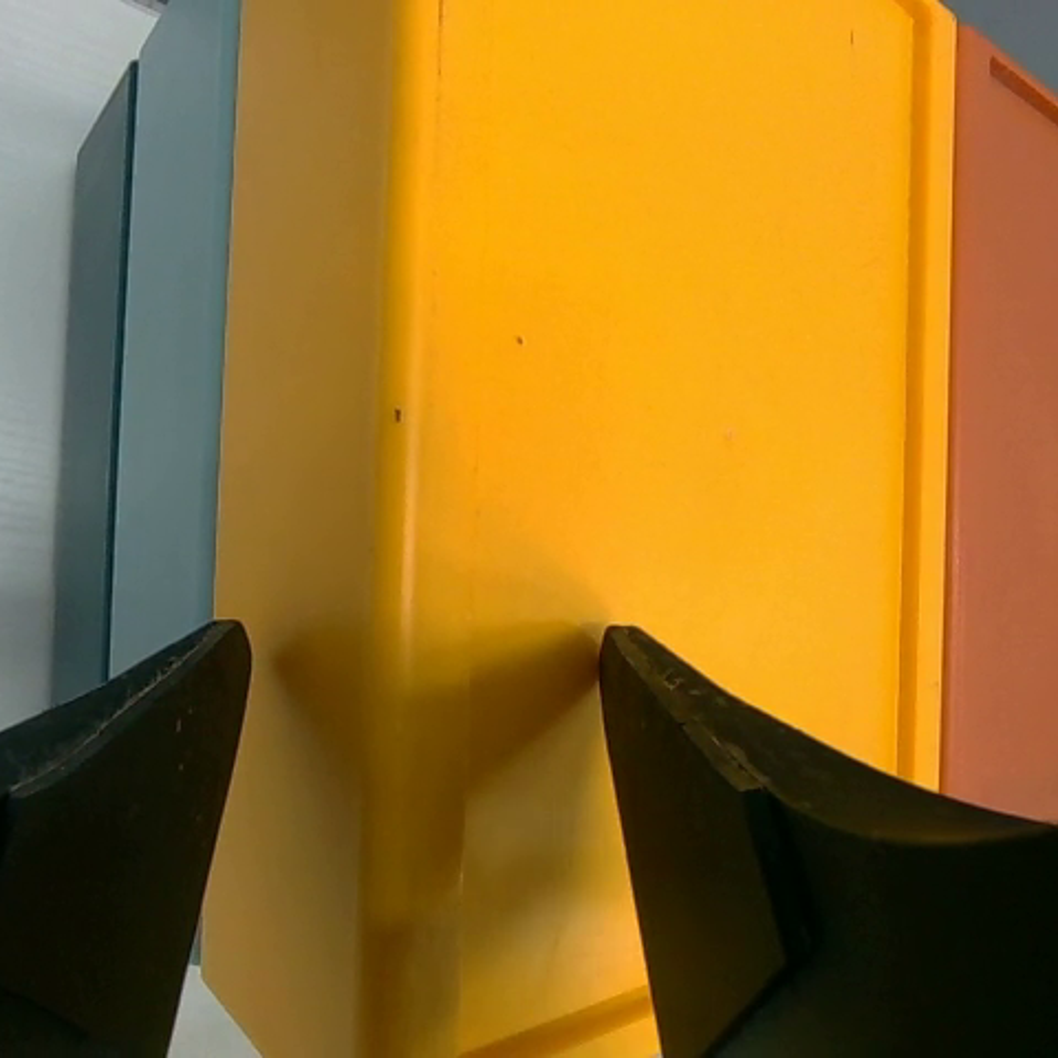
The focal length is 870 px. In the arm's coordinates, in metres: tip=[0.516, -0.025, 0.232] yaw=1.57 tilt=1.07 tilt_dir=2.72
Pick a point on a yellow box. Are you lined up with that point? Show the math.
Yellow box: at (587, 287)
Going straight down, the gripper lands at: (424, 641)
Offset right in the image ≈ 0.019 m
Offset up in the image ≈ 0.060 m
Image right, in the arm's axes = (cos(yaw), sin(yaw)) = (cos(1.57), sin(1.57)) = (0.001, 1.000)
Image up, in the arm's axes = (-sin(yaw), cos(yaw)) = (-1.000, 0.001)
Move = offset right × image right + offset up × image up = 0.019 × (0.001, 1.000) + 0.060 × (-1.000, 0.001) = (-0.060, 0.019) m
New position = tip + move = (0.516, -0.025) + (-0.060, 0.019) = (0.456, -0.006) m
Distance to move = √((-0.060)² + 0.019²) = 0.063 m
Lined up (within 0.02 m)? 0.063 ≥ 0.02, so no
